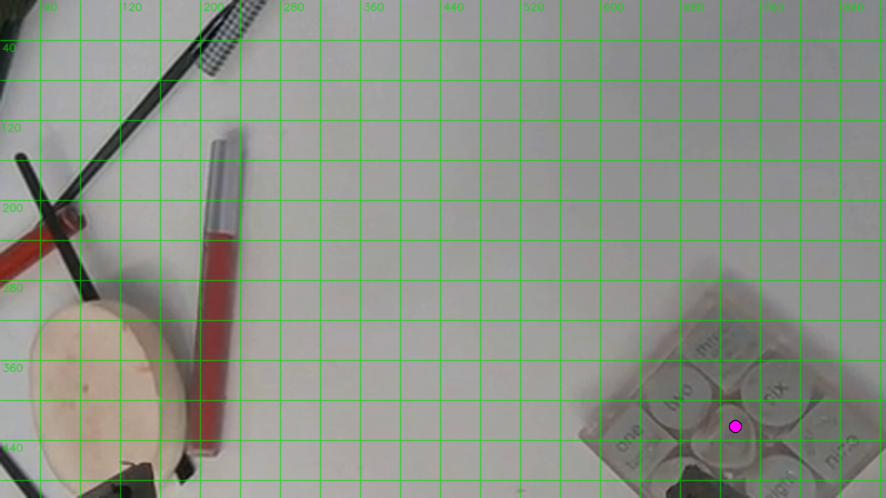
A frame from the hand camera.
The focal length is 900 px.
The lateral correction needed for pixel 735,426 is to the right.
